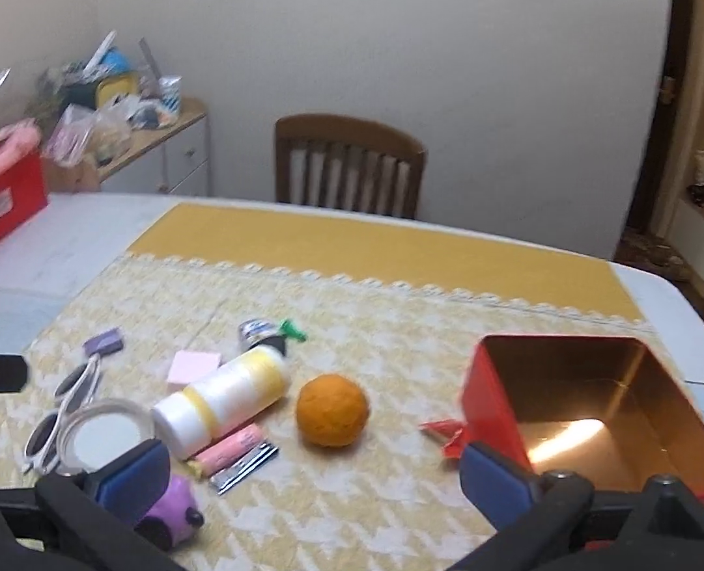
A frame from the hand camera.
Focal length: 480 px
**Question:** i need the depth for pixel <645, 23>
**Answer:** 103.1cm

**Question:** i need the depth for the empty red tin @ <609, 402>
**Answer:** 40.2cm

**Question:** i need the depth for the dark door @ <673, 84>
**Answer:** 240.1cm

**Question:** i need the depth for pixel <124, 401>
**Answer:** 33.5cm

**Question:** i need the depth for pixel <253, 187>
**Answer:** 141.3cm

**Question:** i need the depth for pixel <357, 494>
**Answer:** 31.4cm

